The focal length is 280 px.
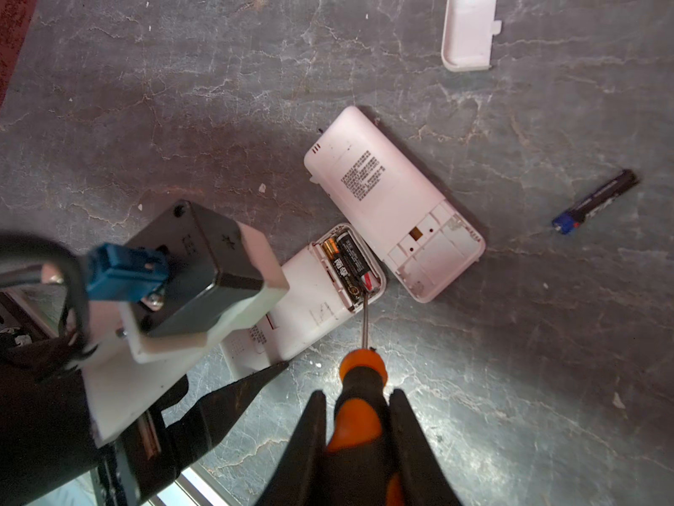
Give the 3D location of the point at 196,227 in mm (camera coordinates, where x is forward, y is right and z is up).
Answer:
(102, -49, 9)

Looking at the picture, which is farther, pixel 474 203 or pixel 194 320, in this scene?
pixel 474 203

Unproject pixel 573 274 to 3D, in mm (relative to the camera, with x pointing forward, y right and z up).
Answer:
(151, 132, -11)

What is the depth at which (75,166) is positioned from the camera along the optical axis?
1.118 feet

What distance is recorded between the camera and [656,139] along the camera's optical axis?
0.141 meters

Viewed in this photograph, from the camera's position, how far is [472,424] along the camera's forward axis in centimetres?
16.5

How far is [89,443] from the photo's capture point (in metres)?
0.126

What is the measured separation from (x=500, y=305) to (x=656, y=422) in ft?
0.278

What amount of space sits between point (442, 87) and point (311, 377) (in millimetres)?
209

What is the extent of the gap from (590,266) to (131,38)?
465 millimetres

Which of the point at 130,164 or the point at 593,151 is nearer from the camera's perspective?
the point at 593,151

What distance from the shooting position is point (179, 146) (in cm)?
27.8

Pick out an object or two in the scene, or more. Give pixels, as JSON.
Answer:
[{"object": "screwdriver", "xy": [362, 366]}]

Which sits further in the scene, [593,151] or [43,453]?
[593,151]

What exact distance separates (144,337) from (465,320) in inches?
6.32

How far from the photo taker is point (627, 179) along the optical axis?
0.138m

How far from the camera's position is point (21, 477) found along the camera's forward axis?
11.1 centimetres

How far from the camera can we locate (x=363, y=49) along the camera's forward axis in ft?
0.693
